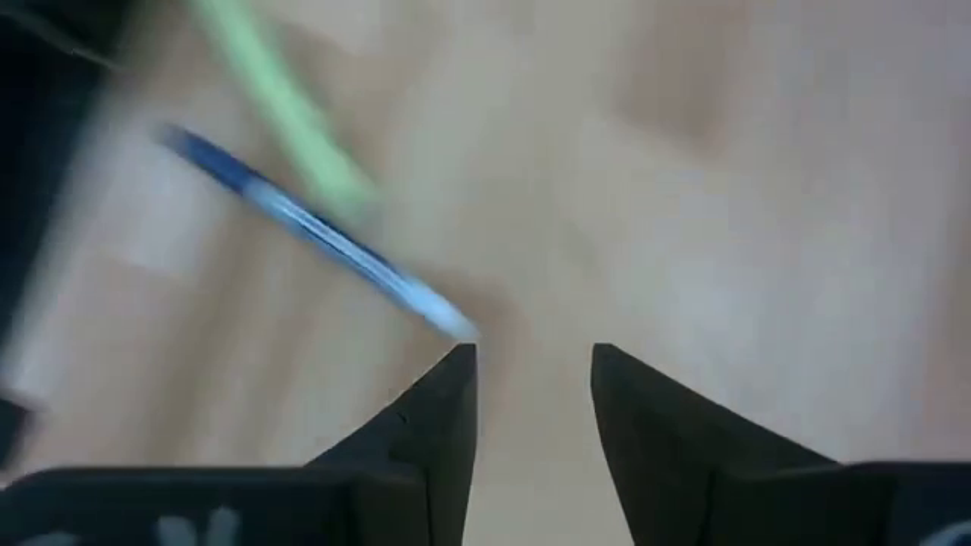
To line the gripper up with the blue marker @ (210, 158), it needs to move 117 mm to the left.
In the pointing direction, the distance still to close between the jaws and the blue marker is 94 mm.
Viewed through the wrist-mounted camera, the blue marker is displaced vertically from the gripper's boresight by 32 mm up.
